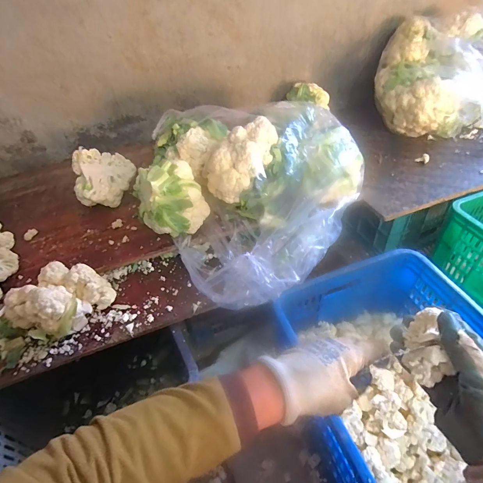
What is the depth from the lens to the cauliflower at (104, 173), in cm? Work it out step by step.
Opposite edges: (72, 169), (136, 169)
Actual size parallel to the image plane ≈ 16.7 cm
Size in the image = 136 − 72 = 64 px
Focal length ≈ 300 px
Depth = focal length × actual size ÷ size in the image = 300 × 16.7 ÷ 64 = 78.3 cm
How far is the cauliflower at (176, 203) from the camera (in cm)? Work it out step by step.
Opposite edges: (173, 160), (173, 237)
Actual size parallel to the image plane ≈ 16.7 cm
Size in the image = 237 − 160 = 77 px
Depth = focal length × actual size ÷ size in the image = 300 × 16.7 ÷ 77 = 65.1 cm
